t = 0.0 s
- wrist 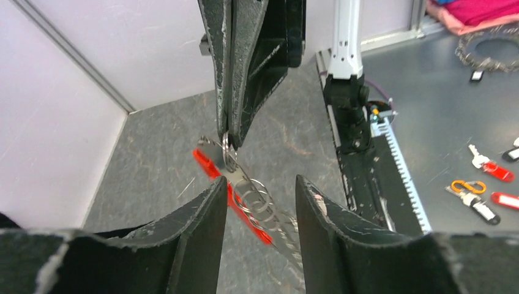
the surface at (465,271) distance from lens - 0.031 metres
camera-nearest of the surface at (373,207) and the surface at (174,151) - the surface at (373,207)
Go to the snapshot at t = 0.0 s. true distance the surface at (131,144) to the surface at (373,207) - 0.755 metres
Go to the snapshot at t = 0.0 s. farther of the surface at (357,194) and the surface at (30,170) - the surface at (30,170)
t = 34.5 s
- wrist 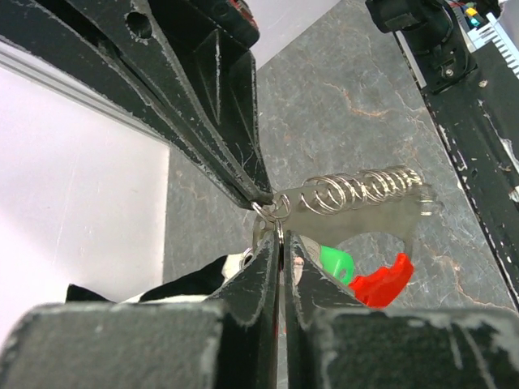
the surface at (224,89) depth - 0.165 metres
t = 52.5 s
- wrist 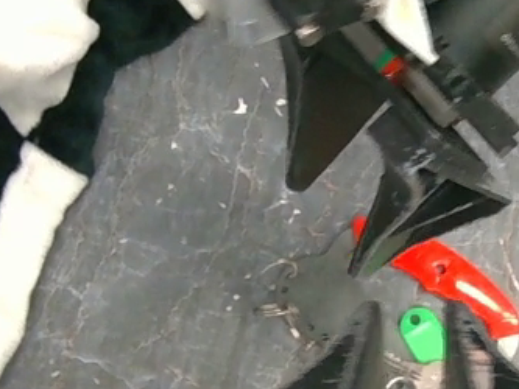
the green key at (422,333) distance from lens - 0.372 metres
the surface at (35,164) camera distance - 0.384 metres
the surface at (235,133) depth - 0.427 metres
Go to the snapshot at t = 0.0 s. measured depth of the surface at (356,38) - 0.494 metres
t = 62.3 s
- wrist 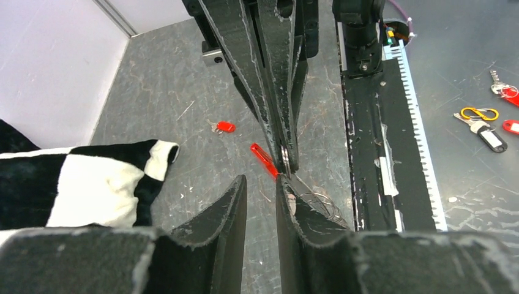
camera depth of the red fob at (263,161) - 0.541 metres
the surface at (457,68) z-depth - 0.491 metres
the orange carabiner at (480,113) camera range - 0.438 metres
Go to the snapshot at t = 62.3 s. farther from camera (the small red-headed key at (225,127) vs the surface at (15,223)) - the small red-headed key at (225,127)
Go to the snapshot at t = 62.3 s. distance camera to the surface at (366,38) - 0.546 metres
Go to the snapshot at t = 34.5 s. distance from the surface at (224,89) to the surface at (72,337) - 0.145 metres
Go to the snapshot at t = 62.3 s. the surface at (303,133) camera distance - 0.540 metres
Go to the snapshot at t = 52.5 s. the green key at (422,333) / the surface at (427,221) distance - 0.117 metres
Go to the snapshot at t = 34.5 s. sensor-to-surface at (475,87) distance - 0.465 metres
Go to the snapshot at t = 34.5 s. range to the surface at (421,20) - 0.461 metres
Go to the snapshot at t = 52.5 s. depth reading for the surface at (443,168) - 0.215 metres
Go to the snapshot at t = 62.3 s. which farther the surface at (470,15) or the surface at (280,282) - the surface at (470,15)
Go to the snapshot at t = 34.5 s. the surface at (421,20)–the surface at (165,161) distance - 0.830 metres
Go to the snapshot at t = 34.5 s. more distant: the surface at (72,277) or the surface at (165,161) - the surface at (165,161)
